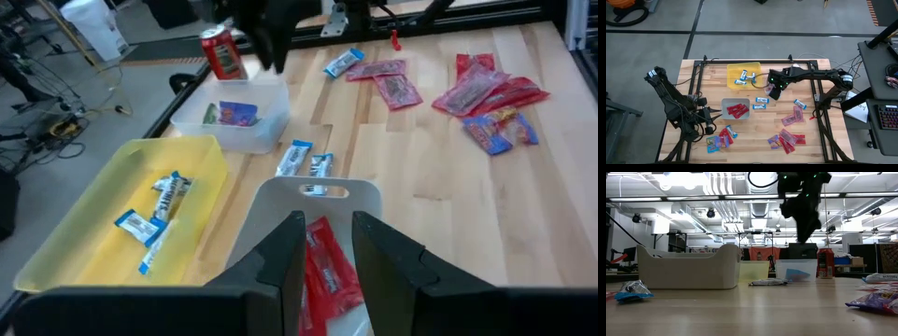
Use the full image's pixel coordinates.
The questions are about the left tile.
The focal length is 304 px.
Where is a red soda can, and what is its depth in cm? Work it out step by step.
Pixel: (219, 51)
Opposite edges: (208, 61), (237, 49)
Apparent size = sqrt((237 - 208)**2 + (61 - 49)**2) = 31 px
Real size ~ 6.5 cm
Distance from the camera = focal length * real size / apparent size = 304 * 6.5 / 31 = 63.7 cm
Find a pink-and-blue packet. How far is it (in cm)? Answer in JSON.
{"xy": [232, 113], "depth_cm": 55.8}
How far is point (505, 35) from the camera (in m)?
0.560
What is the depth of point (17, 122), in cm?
285.2
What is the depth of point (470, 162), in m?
0.391
